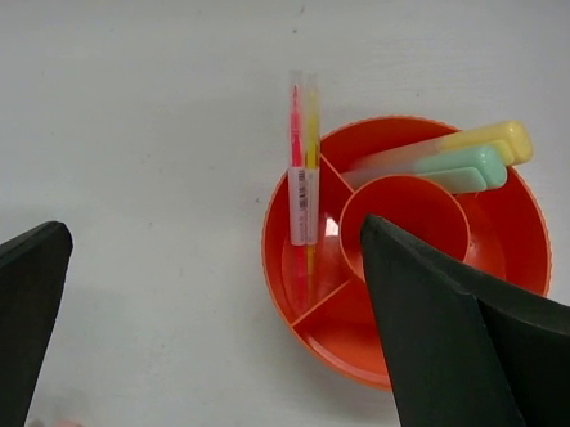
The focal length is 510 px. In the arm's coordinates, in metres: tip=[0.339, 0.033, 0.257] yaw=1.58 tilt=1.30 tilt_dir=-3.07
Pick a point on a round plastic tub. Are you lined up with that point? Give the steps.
Round plastic tub: at (507, 247)
Going straight down, the gripper lands at: (277, 302)
Error right in the image ~ 0.134 m
Error up in the image ~ 0.033 m
Image right, in the arm's axes = (cos(yaw), sin(yaw)) = (cos(1.58), sin(1.58)) = (-0.009, 1.000)
Image up, in the arm's axes = (-sin(yaw), cos(yaw)) = (-1.000, -0.009)
Move = error right * image right + error up * image up = 0.134 * (-0.009, 1.000) + 0.033 * (-1.000, -0.009) = (-0.034, 0.134) m
Goal = tip + move = (0.339, 0.033) + (-0.034, 0.134) = (0.305, 0.167) m
Length of the move = sqrt((-0.034)**2 + 0.134**2) = 0.138 m
Lined up (within 0.02 m)? 0.138 >= 0.02, so no
